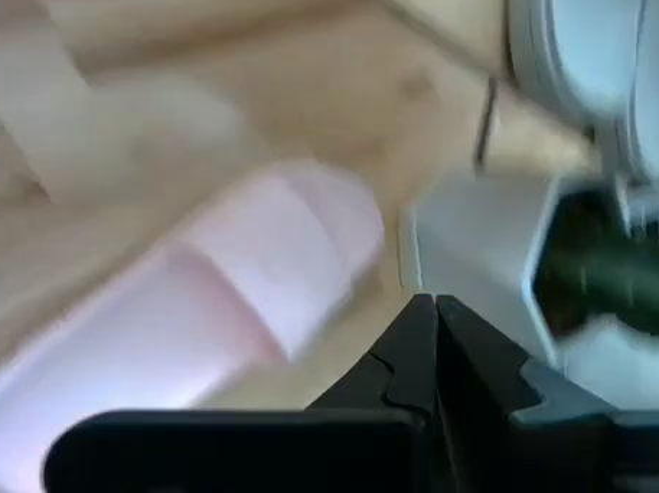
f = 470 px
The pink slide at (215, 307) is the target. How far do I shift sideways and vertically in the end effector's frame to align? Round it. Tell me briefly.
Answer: It's 13 cm left and 9 cm down.
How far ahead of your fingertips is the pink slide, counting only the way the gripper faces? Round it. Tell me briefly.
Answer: The pink slide is 17 cm ahead.
